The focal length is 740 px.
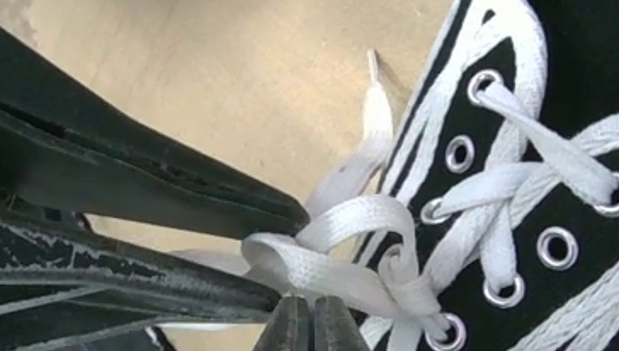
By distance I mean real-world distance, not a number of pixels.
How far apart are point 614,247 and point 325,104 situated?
147 millimetres

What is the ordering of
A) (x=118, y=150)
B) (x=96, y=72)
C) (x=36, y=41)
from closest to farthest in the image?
(x=118, y=150) → (x=96, y=72) → (x=36, y=41)

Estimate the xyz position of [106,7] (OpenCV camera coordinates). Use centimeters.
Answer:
(-10.5, -8.6, 39.1)

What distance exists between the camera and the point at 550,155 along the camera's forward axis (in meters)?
0.15

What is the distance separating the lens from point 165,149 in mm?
144

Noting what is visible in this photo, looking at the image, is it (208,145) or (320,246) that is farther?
(208,145)

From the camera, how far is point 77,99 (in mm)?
138

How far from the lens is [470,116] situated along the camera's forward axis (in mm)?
168

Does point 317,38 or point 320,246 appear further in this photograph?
point 317,38

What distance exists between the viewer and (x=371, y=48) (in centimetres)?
25.2

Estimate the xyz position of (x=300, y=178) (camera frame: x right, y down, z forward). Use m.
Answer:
(-0.004, 0.001, 0.286)

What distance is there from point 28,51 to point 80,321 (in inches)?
2.38

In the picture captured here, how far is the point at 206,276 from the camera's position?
0.465 ft

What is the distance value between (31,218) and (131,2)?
26.1 centimetres

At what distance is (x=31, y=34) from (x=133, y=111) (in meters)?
0.14

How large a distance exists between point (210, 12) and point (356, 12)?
0.290 ft

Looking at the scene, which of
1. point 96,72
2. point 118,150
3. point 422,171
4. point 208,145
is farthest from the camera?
point 96,72

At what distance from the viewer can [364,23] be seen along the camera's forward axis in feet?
0.83

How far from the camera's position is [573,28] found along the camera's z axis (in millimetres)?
153

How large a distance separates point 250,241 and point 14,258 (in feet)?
0.15

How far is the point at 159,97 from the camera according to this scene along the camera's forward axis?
36.0 cm

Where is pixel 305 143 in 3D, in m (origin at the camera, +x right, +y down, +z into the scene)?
(-0.002, -0.012, 0.282)

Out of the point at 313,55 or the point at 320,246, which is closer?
the point at 320,246
